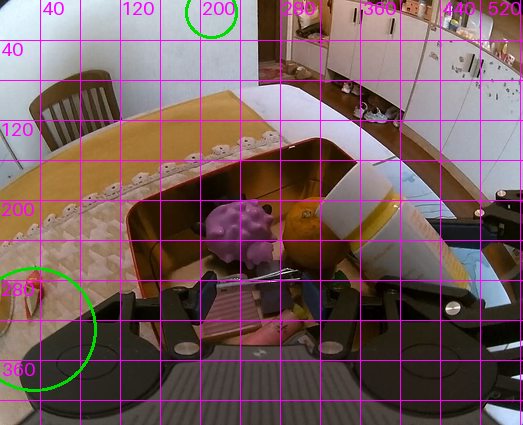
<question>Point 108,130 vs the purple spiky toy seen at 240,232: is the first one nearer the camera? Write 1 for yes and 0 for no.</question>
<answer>0</answer>
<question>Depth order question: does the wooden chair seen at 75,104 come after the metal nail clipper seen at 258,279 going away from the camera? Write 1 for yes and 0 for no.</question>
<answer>1</answer>
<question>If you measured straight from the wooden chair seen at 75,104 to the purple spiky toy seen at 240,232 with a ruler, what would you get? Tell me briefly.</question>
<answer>Just about 103.0 centimeters.</answer>
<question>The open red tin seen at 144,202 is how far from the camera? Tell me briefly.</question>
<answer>Estimated at 16.2 centimeters.</answer>
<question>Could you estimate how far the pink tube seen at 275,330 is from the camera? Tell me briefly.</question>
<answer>Its depth is about 14.5 centimeters.</answer>
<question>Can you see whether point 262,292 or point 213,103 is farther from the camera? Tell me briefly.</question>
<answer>Point 213,103.</answer>
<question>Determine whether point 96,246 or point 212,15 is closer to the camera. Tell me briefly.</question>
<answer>Point 96,246 is the nearer one.</answer>
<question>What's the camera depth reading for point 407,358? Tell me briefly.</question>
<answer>4.7 centimeters or so.</answer>
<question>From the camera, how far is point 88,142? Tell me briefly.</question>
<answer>Point 88,142 sits about 32.1 centimeters away.</answer>
